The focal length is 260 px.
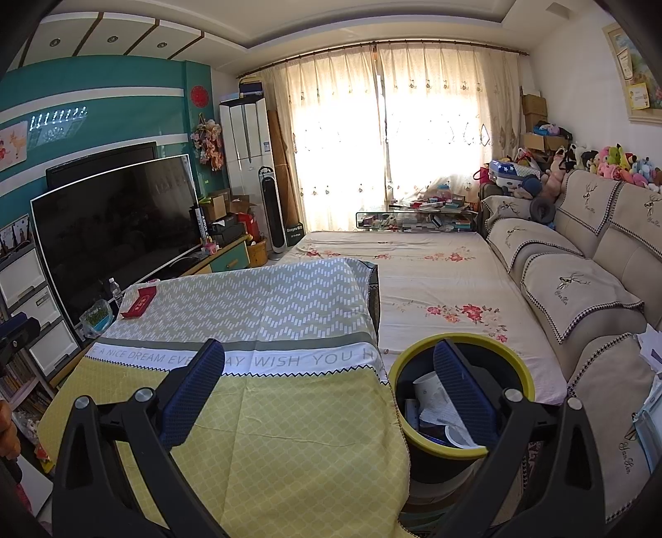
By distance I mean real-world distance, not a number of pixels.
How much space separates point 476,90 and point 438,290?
2263 mm

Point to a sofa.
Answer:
(579, 289)

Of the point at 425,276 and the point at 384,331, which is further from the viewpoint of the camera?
the point at 425,276

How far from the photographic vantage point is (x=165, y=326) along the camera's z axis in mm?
430

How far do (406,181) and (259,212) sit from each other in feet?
5.263

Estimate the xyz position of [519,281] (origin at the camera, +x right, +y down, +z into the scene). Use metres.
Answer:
(1.124, 0.060, 1.191)

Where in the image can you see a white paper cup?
(426,387)

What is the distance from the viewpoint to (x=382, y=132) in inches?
93.64

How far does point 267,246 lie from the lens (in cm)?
263.9

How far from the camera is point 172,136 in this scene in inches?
71.48

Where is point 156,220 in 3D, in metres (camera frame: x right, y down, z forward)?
(-1.332, -0.387, 1.608)

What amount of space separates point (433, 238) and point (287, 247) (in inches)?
59.71

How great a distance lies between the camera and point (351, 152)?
2581 mm

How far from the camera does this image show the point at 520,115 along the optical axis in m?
1.757

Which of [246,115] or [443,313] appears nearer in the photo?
[443,313]

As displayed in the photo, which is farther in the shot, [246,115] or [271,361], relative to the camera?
[246,115]

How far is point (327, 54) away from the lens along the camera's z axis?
2074mm

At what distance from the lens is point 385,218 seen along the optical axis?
8.398 ft

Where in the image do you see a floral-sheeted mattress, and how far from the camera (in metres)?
[434, 269], 1.615 metres

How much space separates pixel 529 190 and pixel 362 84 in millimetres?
1972
